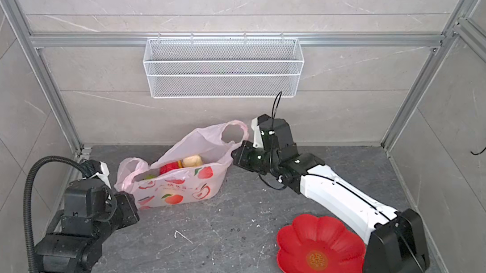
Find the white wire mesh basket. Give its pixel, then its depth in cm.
(241, 72), 95.8 cm
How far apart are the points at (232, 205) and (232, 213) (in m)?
0.029
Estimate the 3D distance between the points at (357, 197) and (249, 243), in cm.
45.7
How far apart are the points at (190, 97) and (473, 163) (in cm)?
83.7
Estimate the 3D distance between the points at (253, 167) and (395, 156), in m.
0.756
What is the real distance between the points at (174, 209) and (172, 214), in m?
0.018
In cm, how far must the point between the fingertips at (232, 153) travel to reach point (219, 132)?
8.1
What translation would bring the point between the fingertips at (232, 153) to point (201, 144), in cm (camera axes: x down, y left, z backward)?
-3.1, 8.9, -6.9
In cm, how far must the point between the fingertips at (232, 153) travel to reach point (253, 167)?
12.3
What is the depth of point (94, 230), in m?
0.542
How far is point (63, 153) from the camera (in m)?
1.190
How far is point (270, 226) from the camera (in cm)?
101.2
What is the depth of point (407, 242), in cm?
55.9
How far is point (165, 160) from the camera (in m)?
0.893
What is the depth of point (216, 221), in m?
1.023
